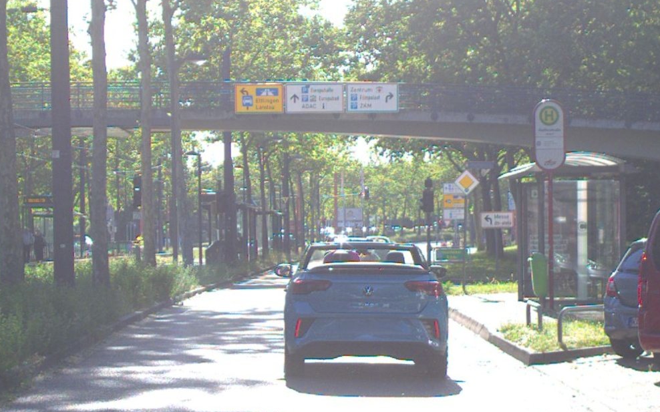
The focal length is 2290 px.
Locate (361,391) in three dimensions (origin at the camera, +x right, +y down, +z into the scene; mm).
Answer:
(307, 1818, 22549)

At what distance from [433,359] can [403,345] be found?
2.33 feet

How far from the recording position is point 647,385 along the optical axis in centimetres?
2322

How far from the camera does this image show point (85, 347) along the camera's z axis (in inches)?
1054

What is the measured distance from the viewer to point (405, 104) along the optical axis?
78308 millimetres

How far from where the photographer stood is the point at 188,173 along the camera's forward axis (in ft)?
223

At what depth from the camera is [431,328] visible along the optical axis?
23.6 meters

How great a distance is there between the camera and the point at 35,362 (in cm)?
2180

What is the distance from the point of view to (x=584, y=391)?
906 inches

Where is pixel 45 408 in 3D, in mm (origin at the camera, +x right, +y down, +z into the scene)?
(-2486, 1756, 19895)

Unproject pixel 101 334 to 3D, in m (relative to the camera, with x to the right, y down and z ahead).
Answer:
(-2.94, 1.64, 29.31)

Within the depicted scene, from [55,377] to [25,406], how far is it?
3.95 m

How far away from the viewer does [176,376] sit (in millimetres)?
24415

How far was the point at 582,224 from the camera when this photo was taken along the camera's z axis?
44.0m
